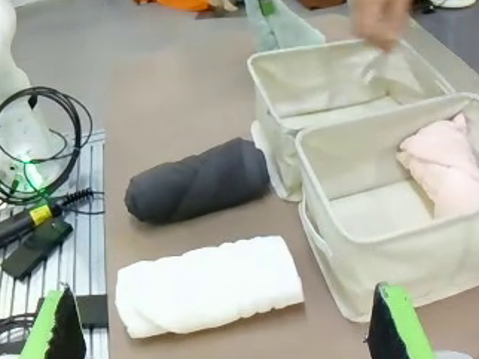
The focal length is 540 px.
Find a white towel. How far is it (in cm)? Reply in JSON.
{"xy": [206, 288], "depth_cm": 60.3}
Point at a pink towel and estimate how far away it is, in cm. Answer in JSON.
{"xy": [436, 154], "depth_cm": 69.9}
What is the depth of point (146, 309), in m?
0.595
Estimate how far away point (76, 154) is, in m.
1.139
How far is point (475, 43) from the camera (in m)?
2.867
